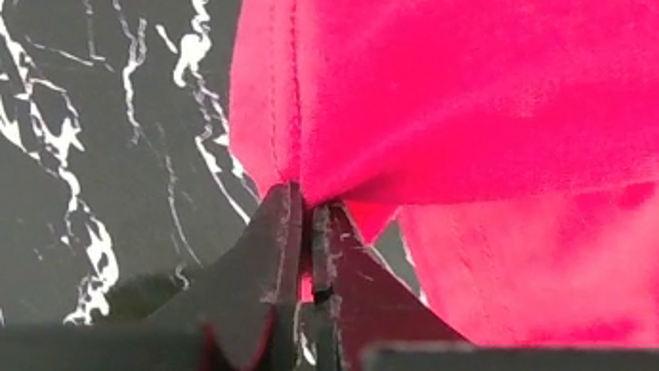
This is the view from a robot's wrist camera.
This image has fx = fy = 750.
To bring the tool in line with the cloth at (631, 94), nudge it right.
The approach depth from the fingertips to the cloth at (631, 94) is about 1.3 cm.
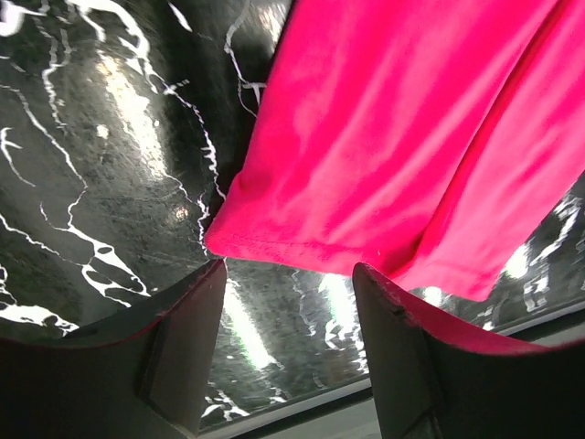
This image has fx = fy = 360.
To bring the tool in line with the cloth at (419, 134), nudge it right.
The approach depth from the fingertips to the cloth at (419, 134) is about 7.0 cm.
